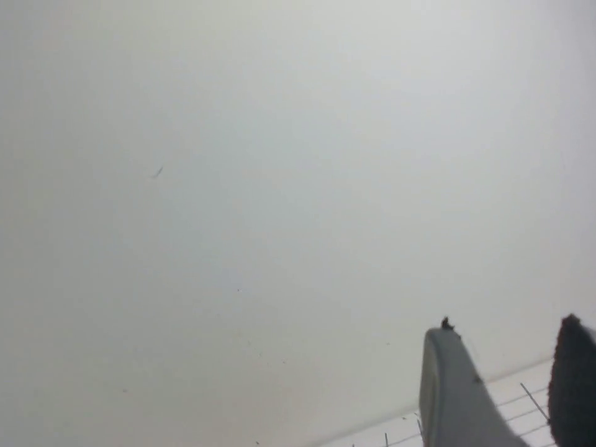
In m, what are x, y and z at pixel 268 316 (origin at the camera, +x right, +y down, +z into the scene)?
(-0.042, 0.133, 0.794)

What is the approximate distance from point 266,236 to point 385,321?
0.682 feet

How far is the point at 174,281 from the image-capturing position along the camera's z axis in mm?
777

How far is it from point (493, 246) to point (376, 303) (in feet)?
0.582

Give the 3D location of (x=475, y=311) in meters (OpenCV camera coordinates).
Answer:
(0.248, 0.124, 0.796)

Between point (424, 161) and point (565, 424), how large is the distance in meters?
0.673

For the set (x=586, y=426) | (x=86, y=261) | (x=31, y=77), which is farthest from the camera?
(x=86, y=261)

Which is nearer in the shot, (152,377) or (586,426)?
(586,426)

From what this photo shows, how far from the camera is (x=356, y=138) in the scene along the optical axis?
0.748 meters

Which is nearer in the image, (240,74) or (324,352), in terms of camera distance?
(240,74)

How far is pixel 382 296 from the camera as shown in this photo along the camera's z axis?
2.599 feet

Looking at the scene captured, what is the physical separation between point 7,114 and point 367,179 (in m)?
0.467

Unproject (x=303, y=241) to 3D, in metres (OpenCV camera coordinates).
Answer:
(0.007, 0.025, 0.773)

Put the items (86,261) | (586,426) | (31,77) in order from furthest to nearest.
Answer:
(86,261)
(31,77)
(586,426)

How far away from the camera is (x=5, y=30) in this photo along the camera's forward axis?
683 mm

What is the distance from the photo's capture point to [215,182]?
2.463ft

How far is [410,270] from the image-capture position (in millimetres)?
785

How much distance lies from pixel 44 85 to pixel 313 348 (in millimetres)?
499

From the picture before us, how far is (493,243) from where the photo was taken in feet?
2.562

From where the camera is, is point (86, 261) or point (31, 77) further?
point (86, 261)

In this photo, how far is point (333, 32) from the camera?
719mm

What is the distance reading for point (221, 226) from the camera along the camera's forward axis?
2.506ft

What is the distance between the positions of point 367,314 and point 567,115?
0.374 metres
